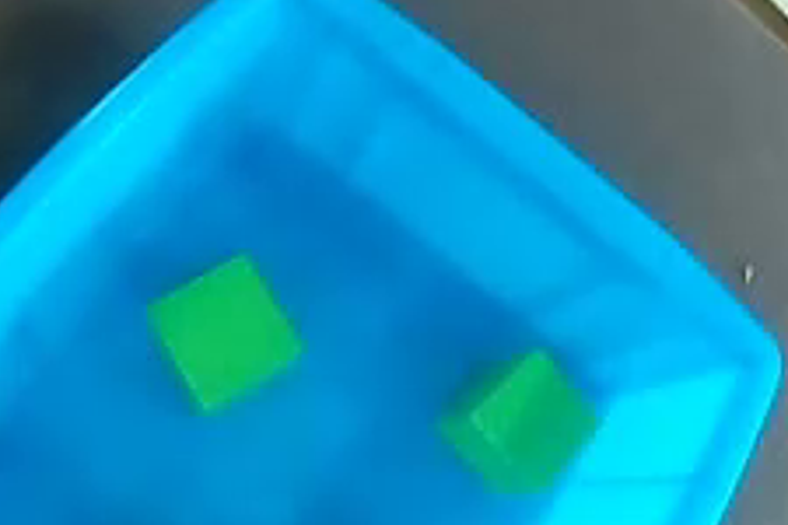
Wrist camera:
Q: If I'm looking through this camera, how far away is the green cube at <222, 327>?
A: 173 millimeters
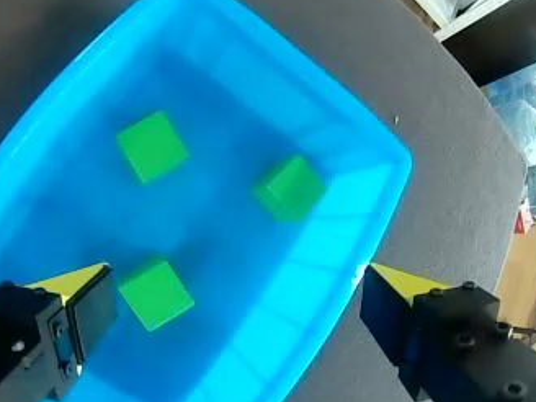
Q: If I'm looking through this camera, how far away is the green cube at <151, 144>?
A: 174 millimeters
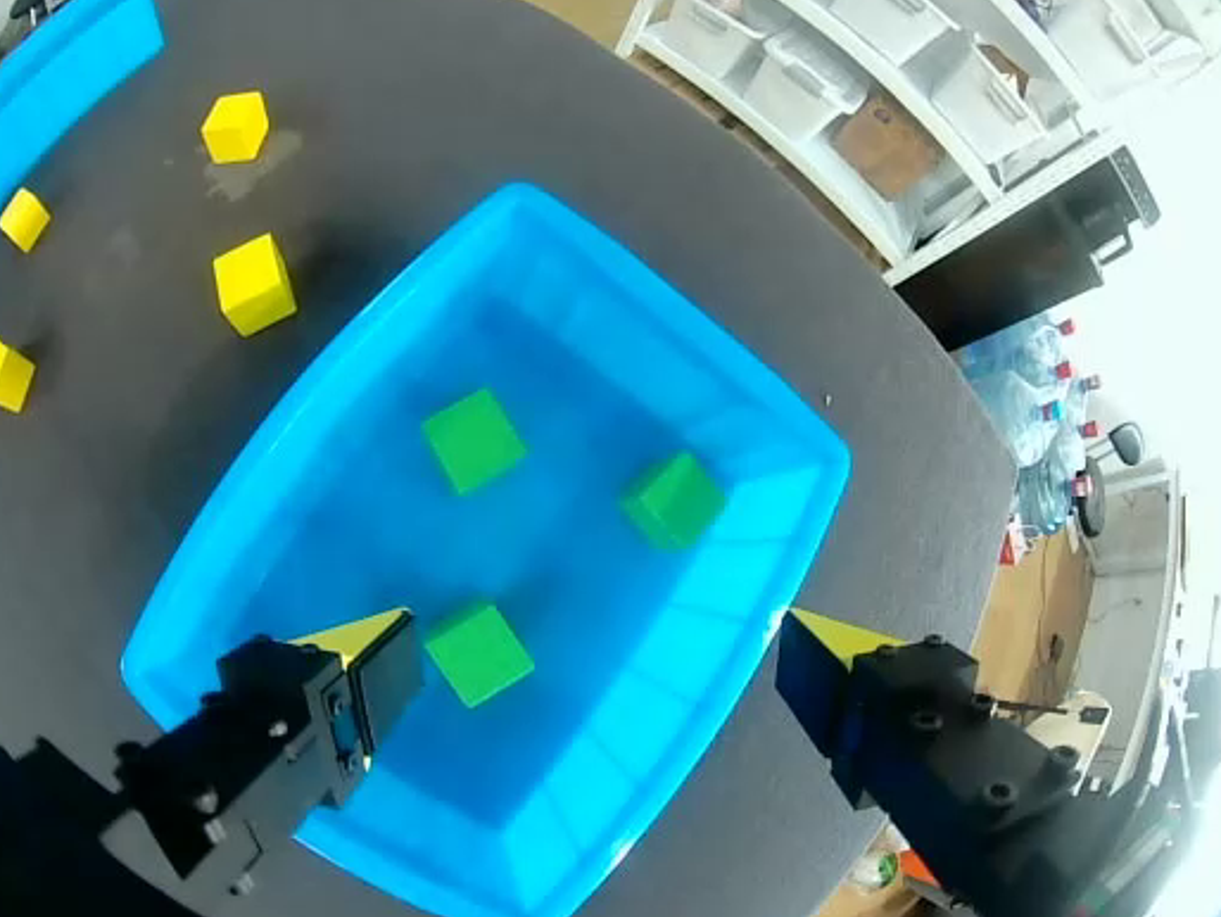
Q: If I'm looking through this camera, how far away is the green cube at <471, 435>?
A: 173 millimeters
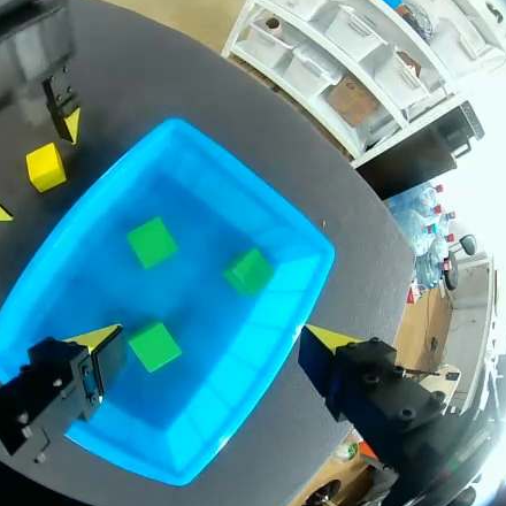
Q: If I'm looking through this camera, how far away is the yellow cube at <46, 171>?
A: 162 millimeters
